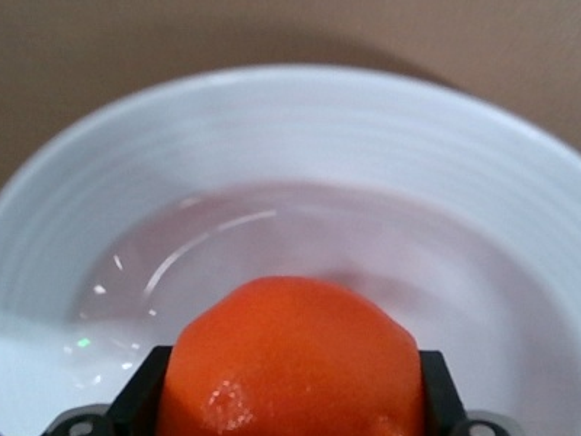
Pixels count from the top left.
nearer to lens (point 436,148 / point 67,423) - point 67,423
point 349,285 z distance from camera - 0.174 m
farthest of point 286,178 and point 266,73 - point 286,178
